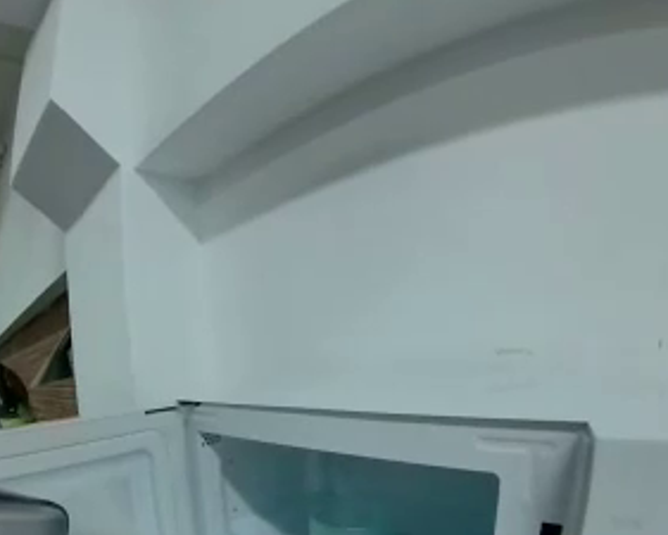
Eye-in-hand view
For this image, determine the depth of the spot at [505, 326].
A. 456 mm
B. 227 mm
Answer: A. 456 mm
How far does the camera sit from the spot at [224, 521]?
A. 186 mm
B. 319 mm
Answer: B. 319 mm
camera to the spot at [407, 307] distance pls
A. 527 mm
B. 343 mm
Answer: A. 527 mm
How far into the scene is the spot at [364, 265], counting from the camera?
A. 1010 mm
B. 573 mm
C. 1782 mm
Answer: B. 573 mm
Estimate depth: the spot at [350, 112].
A. 292 mm
B. 618 mm
C. 425 mm
Answer: B. 618 mm
I need to know: is the spot at [540, 464] nearer the camera than the spot at [255, 269] is?
A. Yes
B. No
Answer: A. Yes
